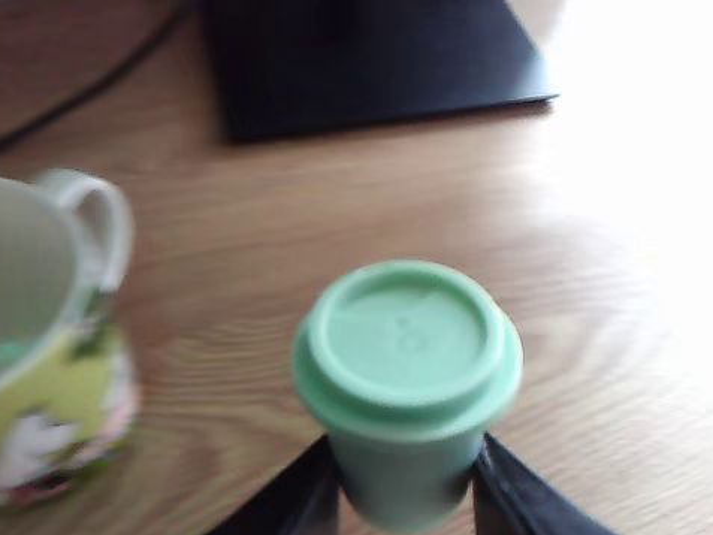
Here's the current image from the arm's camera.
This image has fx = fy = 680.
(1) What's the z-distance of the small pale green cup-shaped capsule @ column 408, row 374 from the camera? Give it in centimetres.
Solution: 8.6
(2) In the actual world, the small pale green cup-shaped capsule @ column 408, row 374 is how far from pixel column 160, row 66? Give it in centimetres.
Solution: 34.4
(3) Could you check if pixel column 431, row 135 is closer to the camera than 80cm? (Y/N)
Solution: Y
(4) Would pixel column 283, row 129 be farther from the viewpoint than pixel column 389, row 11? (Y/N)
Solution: N
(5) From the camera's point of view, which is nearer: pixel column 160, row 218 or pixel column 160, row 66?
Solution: pixel column 160, row 218
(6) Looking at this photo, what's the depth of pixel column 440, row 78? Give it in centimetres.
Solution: 37.2
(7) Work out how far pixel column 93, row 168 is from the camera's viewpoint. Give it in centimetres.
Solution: 33.0
